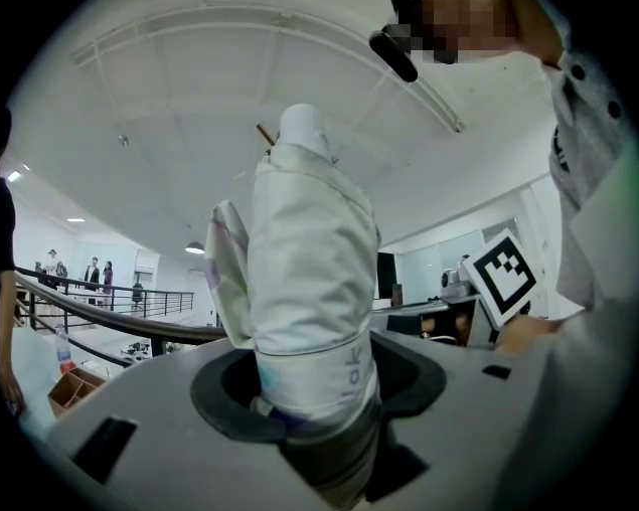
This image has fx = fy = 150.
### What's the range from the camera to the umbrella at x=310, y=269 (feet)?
0.2 feet

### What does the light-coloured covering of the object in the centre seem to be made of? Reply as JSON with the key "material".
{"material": "fabric"}

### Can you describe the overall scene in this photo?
A wide-angle view shows a folded, light-coloured umbrella standing upright in the centre, near the camera, inside a bright white room. A person on the right is near a board with a black-and-white square marker, and part of another person is visible at the left edge. In the background on the left, several people stand beyond a dark railing.

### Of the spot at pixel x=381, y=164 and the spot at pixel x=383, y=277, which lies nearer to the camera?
the spot at pixel x=381, y=164

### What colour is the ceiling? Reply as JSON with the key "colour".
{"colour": "white"}

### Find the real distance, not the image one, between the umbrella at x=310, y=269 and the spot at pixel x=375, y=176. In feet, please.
12.9 feet

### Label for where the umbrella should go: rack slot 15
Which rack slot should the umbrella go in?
The umbrella should go in rack slot 15.

